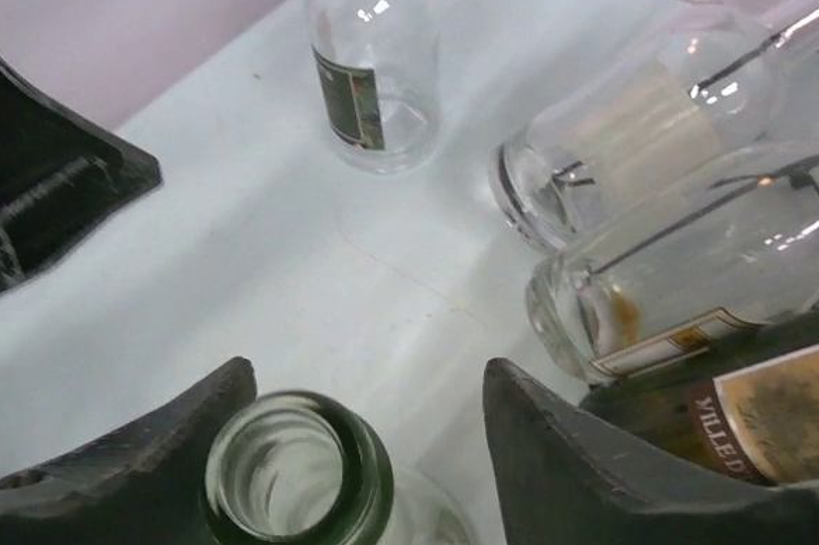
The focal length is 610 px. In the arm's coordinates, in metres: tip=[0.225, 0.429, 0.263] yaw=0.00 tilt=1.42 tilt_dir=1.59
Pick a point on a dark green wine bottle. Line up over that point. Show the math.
Dark green wine bottle: at (816, 398)
Where the gripper would land: (426, 537)
Gap right in the image ≈ 0.171 m
Gap up in the image ≈ 0.031 m
Image right, in the arm's axes = (cos(yaw), sin(yaw)) = (cos(0.00), sin(0.00)) = (1.000, 0.000)
Image up, in the arm's axes = (-sin(yaw), cos(yaw)) = (0.000, 1.000)
Move = gap right * image right + gap up * image up = 0.171 * (1.000, 0.000) + 0.031 * (0.000, 1.000) = (0.171, 0.031) m
New position = tip + move = (0.225, 0.429) + (0.171, 0.031) = (0.396, 0.460) m
Distance to move = sqrt(0.171^2 + 0.031^2) = 0.174 m
Lined up before the move (within 0.02 m)? 0.174 >= 0.02, so no
